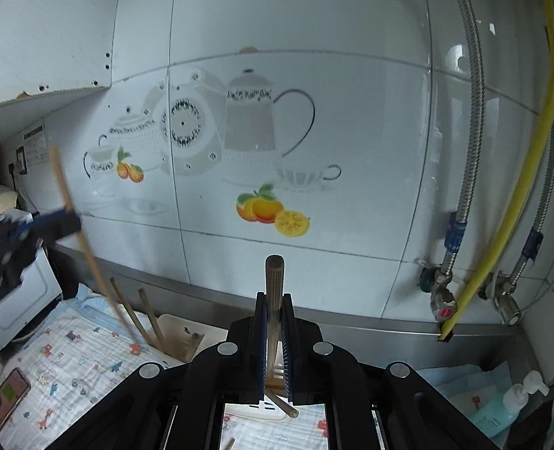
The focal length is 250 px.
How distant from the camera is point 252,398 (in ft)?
0.205

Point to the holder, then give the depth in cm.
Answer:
(177, 335), 31.2 cm

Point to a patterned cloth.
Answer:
(68, 363)

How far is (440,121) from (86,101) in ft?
1.810

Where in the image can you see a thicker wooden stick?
[273,282]

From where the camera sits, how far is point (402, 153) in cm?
25.6

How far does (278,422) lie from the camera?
29.1 cm

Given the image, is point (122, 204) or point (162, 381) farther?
point (122, 204)

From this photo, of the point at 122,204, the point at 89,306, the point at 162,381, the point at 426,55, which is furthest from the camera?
the point at 89,306

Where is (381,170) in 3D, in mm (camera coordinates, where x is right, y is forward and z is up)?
(123, 271, 64)

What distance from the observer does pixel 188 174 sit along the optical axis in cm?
33.3

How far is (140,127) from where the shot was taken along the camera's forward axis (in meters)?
0.317

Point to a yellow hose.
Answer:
[515,205]

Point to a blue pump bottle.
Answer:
[502, 405]

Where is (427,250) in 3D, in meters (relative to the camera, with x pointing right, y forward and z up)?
(0.204, 0.293, -0.031)

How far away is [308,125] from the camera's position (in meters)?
0.271

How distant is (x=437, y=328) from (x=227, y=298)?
1.169 feet

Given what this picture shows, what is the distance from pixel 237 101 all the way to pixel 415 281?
34.0 centimetres

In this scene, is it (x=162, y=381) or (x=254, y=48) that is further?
(x=254, y=48)

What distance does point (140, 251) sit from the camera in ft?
1.388

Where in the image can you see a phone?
[10, 392]

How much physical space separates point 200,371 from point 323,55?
29.9cm

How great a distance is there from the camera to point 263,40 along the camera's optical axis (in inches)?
9.30
